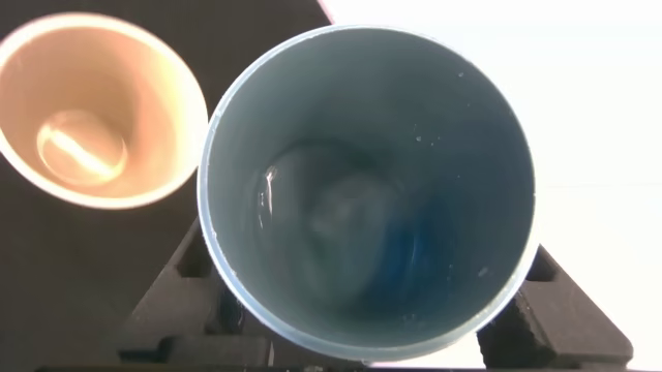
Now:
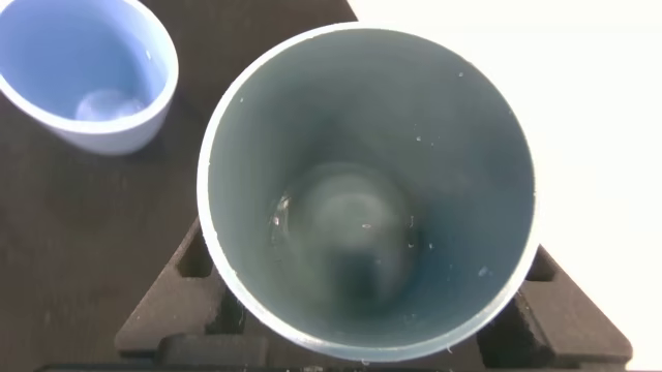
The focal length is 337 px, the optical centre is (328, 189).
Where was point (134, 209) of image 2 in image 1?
out of view
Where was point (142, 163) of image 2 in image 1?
out of view
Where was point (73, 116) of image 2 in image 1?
out of view
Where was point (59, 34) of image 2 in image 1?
out of view
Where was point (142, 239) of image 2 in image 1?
out of view
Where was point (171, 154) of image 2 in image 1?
out of view
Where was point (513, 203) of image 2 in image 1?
on the gripper
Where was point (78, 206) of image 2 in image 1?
out of view
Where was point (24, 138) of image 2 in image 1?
out of view
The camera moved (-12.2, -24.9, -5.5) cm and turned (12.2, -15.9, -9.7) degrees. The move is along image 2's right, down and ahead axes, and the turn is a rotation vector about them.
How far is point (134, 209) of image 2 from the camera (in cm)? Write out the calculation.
In image 1: out of view, so can't triangulate
Estimated depth ≈ 24.9 cm
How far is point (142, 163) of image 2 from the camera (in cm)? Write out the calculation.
In image 1: out of view, so can't triangulate
Estimated depth ≈ 25.5 cm
